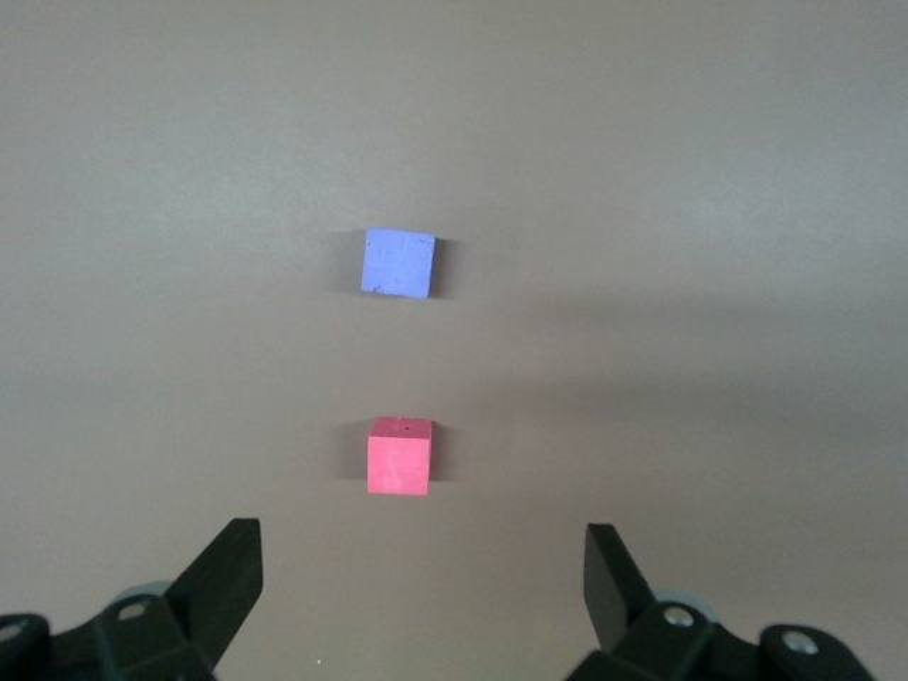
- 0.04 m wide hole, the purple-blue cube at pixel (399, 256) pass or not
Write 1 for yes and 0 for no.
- 0
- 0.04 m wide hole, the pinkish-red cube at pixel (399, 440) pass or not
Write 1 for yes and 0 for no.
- 0
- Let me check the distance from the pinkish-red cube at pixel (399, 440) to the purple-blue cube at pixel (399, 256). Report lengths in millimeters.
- 177 mm.
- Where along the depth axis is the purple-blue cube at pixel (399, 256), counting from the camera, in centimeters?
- 50.2 cm.
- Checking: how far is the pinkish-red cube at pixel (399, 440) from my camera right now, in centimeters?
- 53.6 cm.
